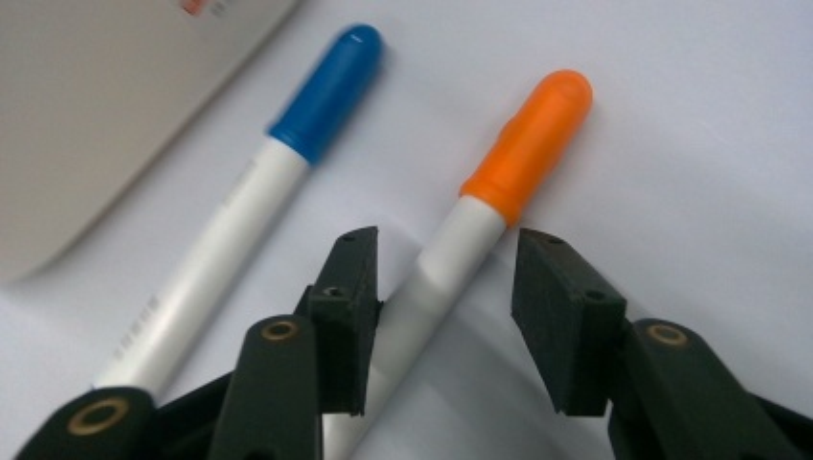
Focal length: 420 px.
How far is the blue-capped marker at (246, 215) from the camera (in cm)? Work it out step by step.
Real span ≈ 1.4 cm
Opposite edges: (225, 201), (267, 229)
Apparent span = sqrt((267 - 225)^2 + (229 - 201)^2) = 50 px
Depth = focal length * real span / apparent span = 420 * 1.4 / 50 = 11.8 cm
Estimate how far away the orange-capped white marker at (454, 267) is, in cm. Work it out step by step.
Real span ≈ 1.6 cm
Opposite edges: (425, 247), (471, 279)
Apparent span = sqrt((471 - 425)^2 + (279 - 247)^2) = 56 px
Depth = focal length * real span / apparent span = 420 * 1.6 / 56 = 12.0 cm
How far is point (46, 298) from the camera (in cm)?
13.3
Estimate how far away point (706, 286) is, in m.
0.108
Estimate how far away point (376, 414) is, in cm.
10.8
